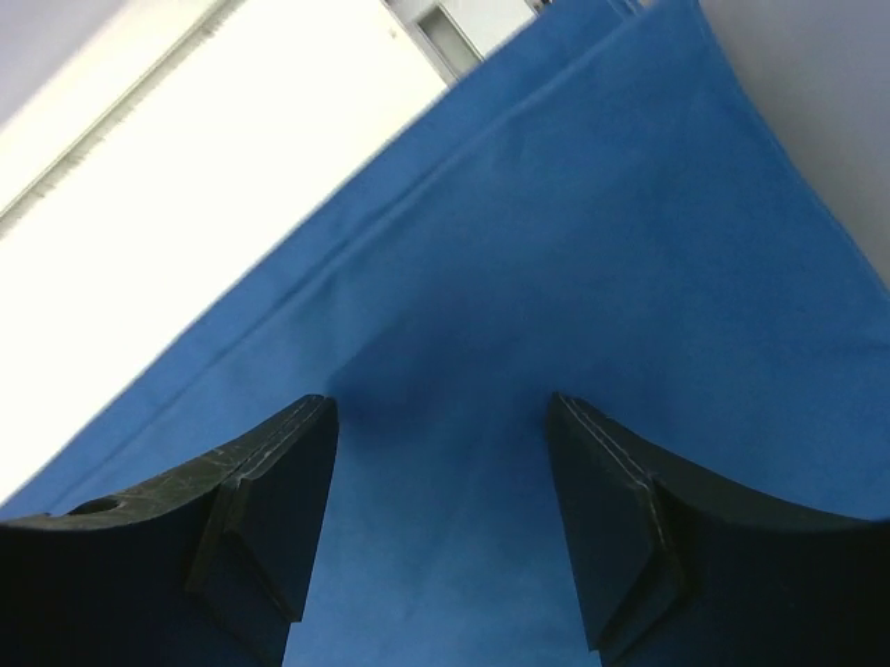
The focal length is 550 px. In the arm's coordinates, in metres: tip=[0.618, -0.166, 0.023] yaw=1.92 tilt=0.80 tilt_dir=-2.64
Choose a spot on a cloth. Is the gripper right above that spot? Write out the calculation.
Cloth: at (607, 236)
Going straight down, the gripper lands at: (434, 397)
Offset right in the picture ≈ 0.046 m
Offset up in the picture ≈ 0.045 m
Picture right, in the arm's axes = (cos(yaw), sin(yaw)) = (cos(1.92), sin(1.92)) = (-0.342, 0.940)
Picture up, in the arm's axes = (-sin(yaw), cos(yaw)) = (-0.940, -0.342)
Move = offset right × picture right + offset up × picture up = 0.046 × (-0.342, 0.940) + 0.045 × (-0.940, -0.342) = (-0.058, 0.028) m
New position = tip + move = (0.618, -0.166) + (-0.058, 0.028) = (0.560, -0.138) m
Distance to move = √((-0.058)² + 0.028²) = 0.064 m
Lined up (within 0.02 m)? 0.064 ≥ 0.02, so no
